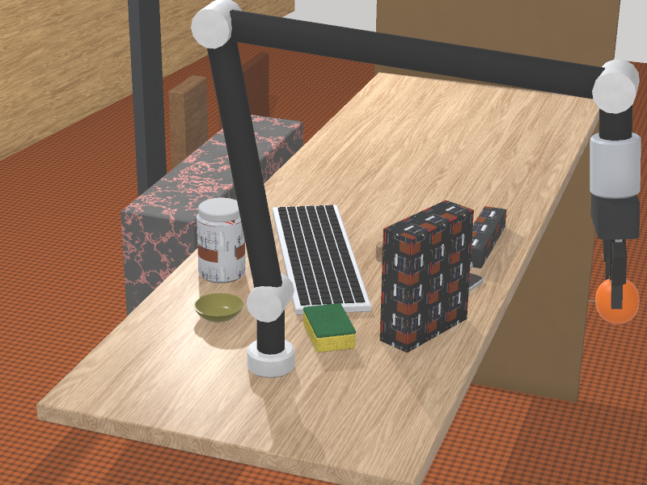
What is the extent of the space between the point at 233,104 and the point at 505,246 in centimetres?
79.9

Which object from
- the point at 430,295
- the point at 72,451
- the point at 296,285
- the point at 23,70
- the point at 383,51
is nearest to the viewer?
the point at 383,51

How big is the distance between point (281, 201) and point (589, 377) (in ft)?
4.827

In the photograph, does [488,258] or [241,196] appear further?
[488,258]

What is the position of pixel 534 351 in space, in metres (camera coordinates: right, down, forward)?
(0.584, 0.300, 3.663)

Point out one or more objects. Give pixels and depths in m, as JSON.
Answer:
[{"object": "keyboard", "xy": [319, 258], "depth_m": 2.433}]

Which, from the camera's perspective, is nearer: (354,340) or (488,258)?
(354,340)

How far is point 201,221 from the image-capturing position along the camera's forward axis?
2327mm

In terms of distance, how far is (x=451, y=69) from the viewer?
181.4 cm

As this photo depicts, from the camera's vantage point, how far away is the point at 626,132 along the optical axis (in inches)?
70.56

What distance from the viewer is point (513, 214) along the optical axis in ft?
8.716

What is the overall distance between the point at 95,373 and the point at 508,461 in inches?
63.70

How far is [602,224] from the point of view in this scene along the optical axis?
1.796 meters

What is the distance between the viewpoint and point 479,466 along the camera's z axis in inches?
133.84

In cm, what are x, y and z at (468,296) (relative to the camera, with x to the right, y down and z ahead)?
(25.5, 9.5, 233.2)

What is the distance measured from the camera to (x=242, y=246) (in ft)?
7.732

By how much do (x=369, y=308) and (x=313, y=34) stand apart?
0.595 meters

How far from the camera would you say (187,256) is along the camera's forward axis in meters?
3.242
